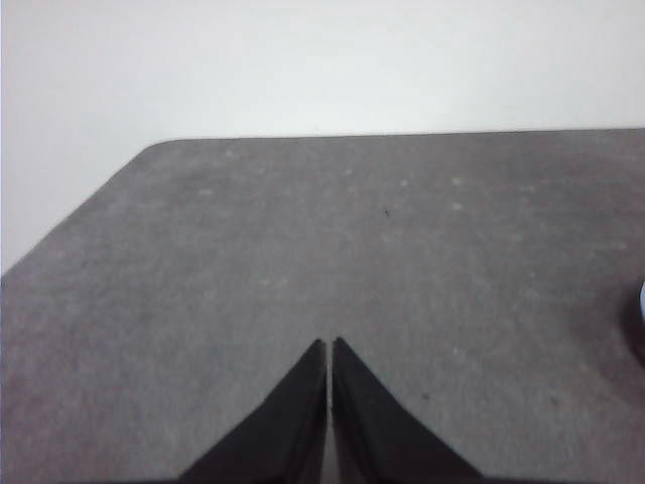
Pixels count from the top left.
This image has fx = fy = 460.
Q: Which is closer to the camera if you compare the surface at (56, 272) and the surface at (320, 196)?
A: surface at (56, 272)
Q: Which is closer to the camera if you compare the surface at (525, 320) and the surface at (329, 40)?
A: surface at (525, 320)
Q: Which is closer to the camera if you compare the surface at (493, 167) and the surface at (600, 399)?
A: surface at (600, 399)
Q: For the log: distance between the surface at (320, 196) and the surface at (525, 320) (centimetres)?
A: 26.4
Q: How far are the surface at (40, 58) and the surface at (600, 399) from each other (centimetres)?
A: 76.0
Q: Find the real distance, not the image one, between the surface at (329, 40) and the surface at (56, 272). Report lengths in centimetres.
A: 45.6
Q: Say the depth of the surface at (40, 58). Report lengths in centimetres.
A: 64.2
